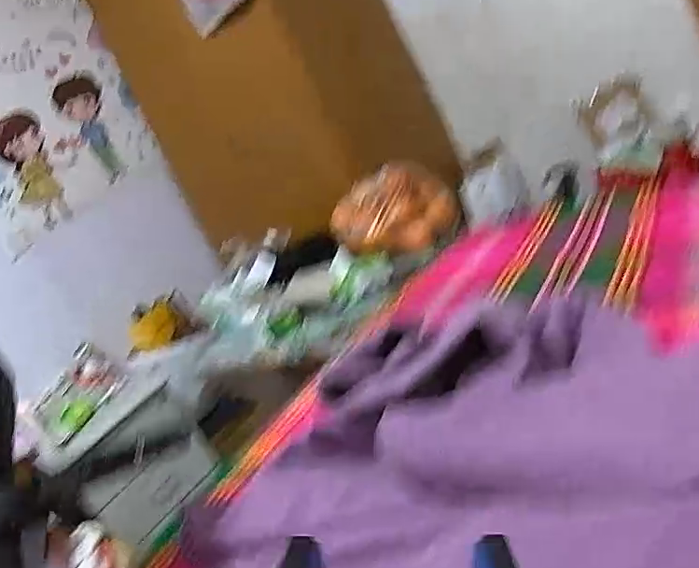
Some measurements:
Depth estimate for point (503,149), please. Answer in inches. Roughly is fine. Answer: 75 inches from the camera.
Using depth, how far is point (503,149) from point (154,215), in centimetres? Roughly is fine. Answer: Roughly 128 centimetres in a straight line.
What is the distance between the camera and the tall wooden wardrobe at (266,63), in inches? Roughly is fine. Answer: Somewhere near 62 inches.
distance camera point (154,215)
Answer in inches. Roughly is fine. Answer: 82 inches from the camera.
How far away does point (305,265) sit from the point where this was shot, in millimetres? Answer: Looks like 1417 millimetres.
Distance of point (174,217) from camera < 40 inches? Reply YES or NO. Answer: NO.
